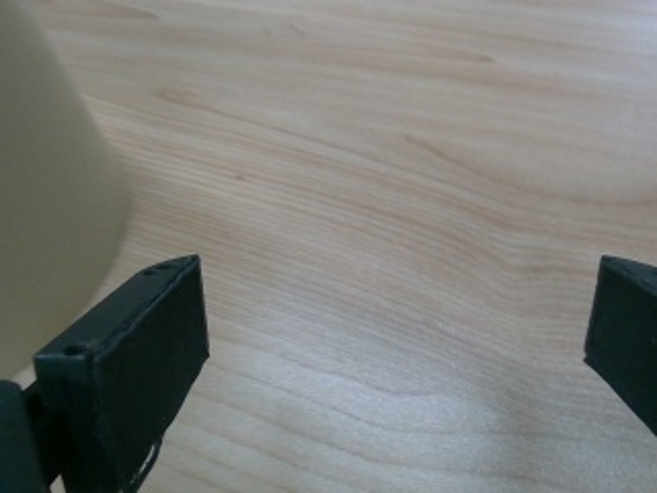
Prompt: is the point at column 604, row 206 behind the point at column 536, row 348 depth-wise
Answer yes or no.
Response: Yes.

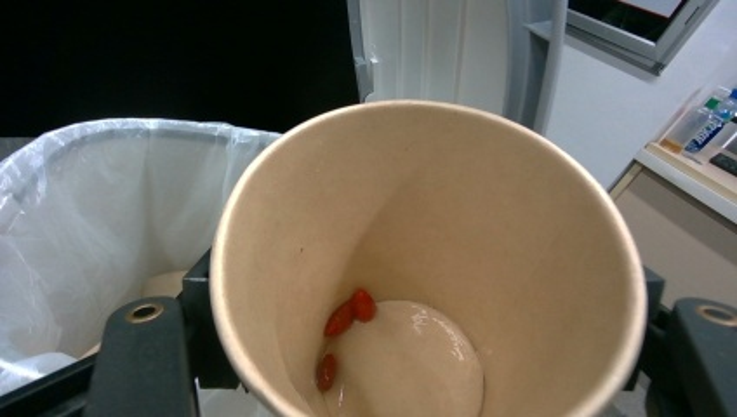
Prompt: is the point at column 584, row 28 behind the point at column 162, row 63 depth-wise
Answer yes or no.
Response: Yes.

